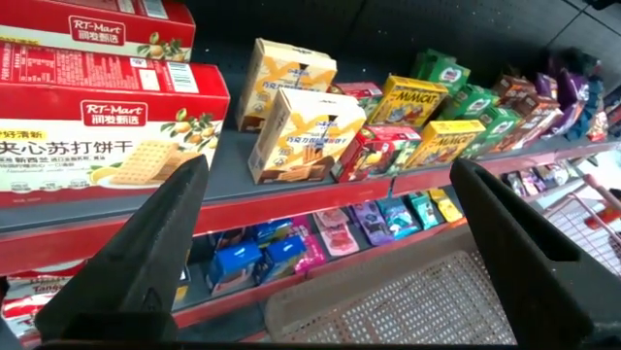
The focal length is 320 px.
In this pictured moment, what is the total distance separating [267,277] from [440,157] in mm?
484

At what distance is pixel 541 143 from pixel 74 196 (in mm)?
1232

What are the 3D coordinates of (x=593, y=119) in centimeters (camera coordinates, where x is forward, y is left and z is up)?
(115.2, -105.2, 20.1)

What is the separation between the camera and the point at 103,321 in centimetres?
6.2

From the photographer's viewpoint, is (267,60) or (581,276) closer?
(581,276)

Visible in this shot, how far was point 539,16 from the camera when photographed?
88.5 cm

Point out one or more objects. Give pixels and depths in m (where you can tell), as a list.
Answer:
- grey mesh cart basket (417,301)
- red biscuit boxes (97,122): 0.278 m

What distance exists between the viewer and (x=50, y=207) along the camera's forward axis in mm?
328

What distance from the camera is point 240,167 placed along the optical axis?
0.472m

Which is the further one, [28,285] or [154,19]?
[28,285]

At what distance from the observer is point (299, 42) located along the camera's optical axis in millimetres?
618

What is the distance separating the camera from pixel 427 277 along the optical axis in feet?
2.183

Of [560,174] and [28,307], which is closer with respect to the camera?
[28,307]

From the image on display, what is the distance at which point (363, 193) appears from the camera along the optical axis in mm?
581

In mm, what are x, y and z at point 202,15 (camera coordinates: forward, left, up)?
(500, 165, 250)

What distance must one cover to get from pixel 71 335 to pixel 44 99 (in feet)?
0.849

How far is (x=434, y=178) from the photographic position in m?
0.689

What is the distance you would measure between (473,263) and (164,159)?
713 millimetres
